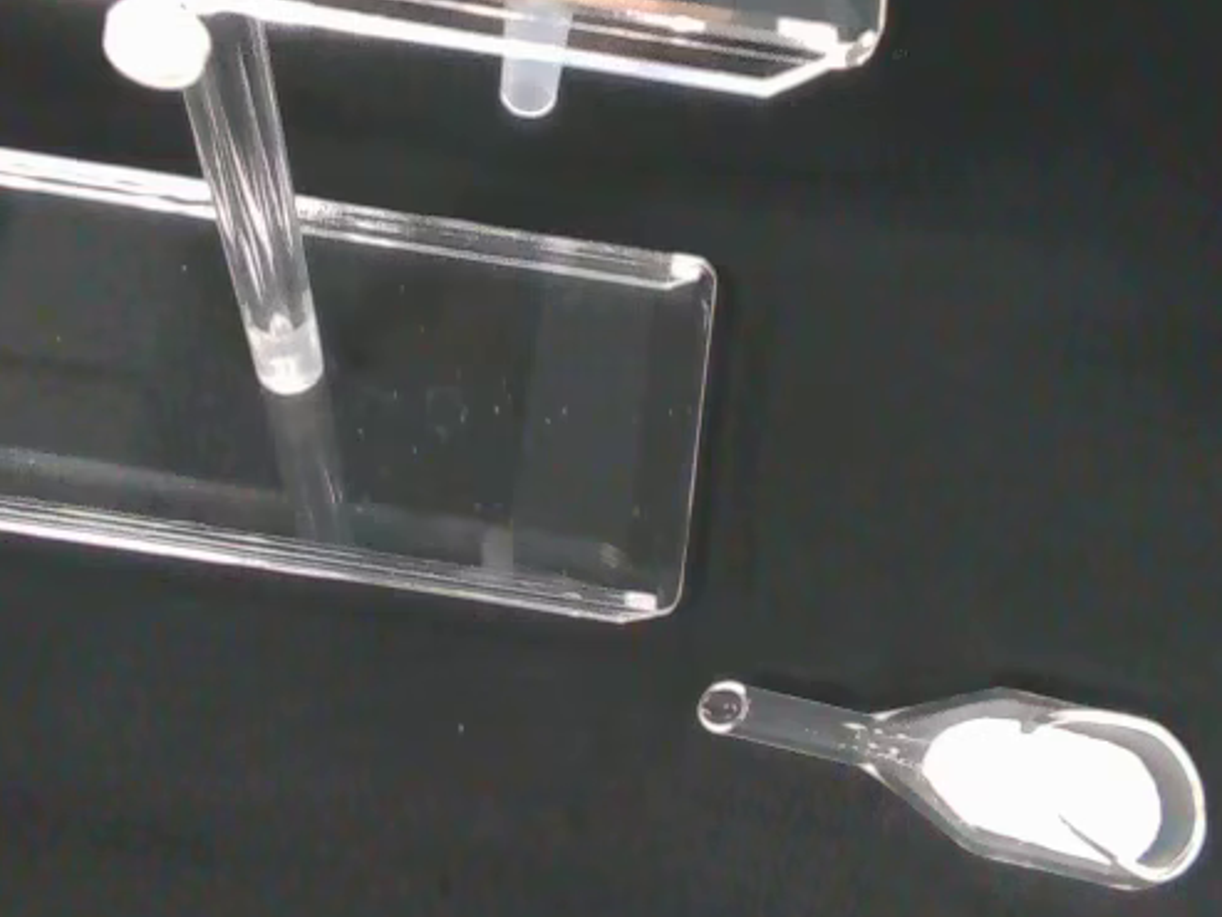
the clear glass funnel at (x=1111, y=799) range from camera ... 32.9 centimeters
